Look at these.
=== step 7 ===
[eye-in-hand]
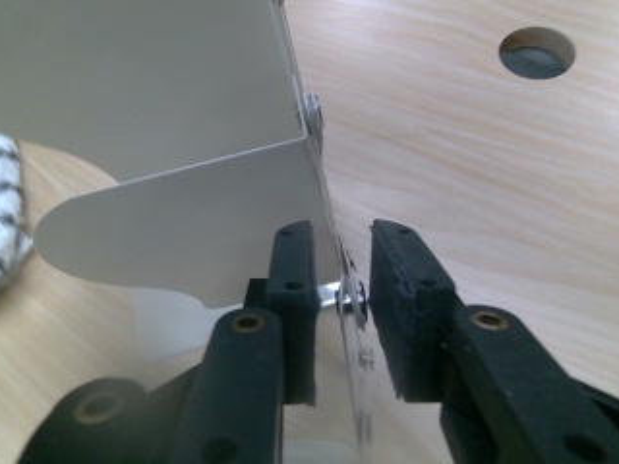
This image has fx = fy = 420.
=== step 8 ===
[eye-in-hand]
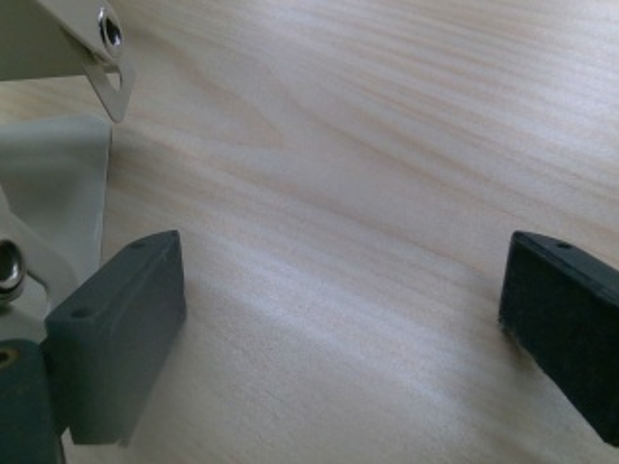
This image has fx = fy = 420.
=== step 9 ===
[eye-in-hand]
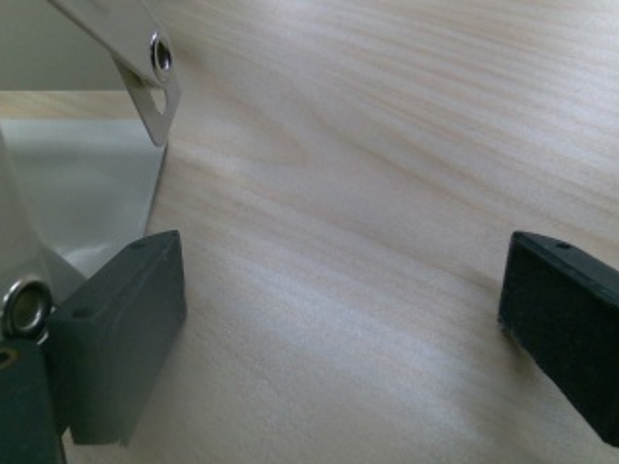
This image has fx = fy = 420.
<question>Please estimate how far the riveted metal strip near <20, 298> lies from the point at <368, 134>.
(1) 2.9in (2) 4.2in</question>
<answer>2</answer>
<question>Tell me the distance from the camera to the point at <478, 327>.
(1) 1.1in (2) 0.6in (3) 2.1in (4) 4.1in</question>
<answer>4</answer>
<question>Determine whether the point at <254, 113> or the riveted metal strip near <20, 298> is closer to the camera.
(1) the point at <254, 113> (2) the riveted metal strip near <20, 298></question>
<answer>2</answer>
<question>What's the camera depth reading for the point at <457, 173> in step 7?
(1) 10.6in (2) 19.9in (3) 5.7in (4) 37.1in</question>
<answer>1</answer>
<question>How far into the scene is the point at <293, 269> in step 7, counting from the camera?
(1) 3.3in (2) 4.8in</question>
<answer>1</answer>
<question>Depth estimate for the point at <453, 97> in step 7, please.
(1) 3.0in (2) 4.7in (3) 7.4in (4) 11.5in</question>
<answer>4</answer>
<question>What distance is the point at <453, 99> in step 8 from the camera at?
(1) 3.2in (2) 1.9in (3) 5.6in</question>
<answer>3</answer>
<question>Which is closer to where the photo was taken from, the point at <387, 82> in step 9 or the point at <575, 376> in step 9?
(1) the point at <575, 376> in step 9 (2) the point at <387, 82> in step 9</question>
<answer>1</answer>
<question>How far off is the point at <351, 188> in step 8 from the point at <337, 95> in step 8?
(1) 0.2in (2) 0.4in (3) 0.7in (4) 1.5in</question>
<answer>4</answer>
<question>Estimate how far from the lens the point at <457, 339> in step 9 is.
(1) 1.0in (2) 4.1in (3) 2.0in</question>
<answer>2</answer>
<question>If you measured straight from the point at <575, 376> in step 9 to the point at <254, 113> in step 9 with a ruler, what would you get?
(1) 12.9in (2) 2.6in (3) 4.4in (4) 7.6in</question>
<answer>3</answer>
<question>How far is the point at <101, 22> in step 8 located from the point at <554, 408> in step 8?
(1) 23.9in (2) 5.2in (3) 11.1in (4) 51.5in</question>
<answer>2</answer>
